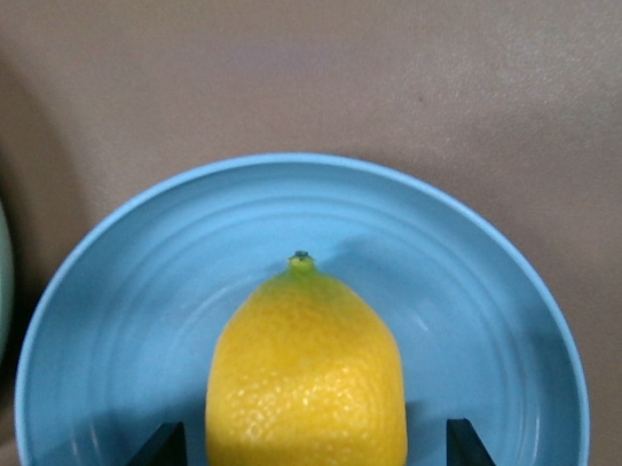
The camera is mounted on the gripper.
Seen from the hand camera, aiming at the lemon calls for a shift up.
In this image, the depth of the lemon is roughly 110 mm.
